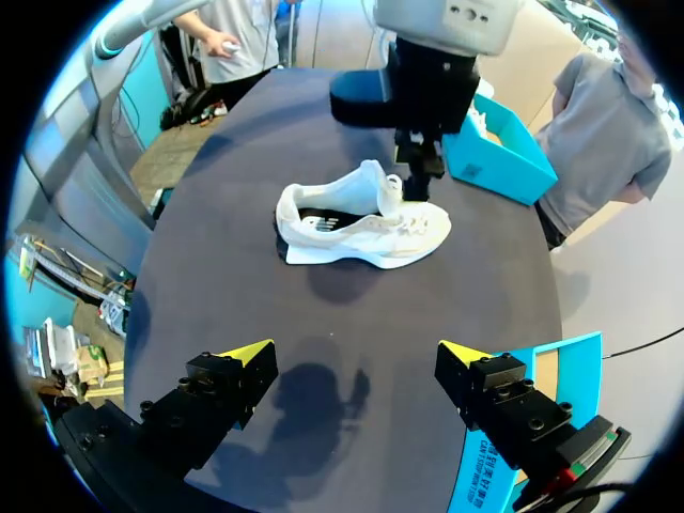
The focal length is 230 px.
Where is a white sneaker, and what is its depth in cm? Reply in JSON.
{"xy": [331, 211], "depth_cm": 34.7}
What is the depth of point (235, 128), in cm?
46.0
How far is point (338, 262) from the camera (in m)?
0.362
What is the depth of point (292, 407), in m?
0.265
